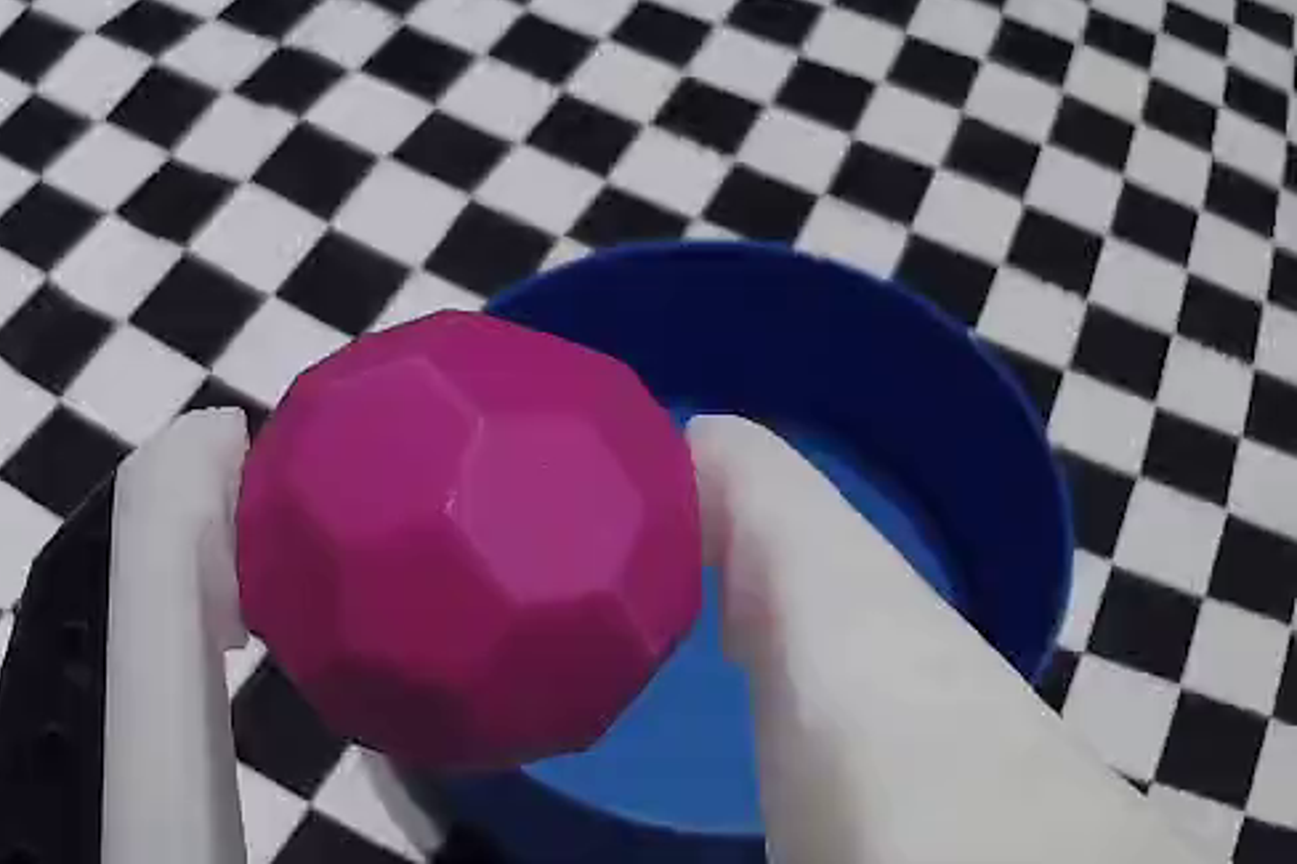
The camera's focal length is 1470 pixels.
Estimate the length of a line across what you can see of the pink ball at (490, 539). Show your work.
Physical size ≈ 3.6 cm
Opposite edges: (237, 539), (700, 539)
Size in pixels = 700 − 237 = 463 px
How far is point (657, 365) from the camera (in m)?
0.25
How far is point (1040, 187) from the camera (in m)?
0.30
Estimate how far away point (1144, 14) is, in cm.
34.9
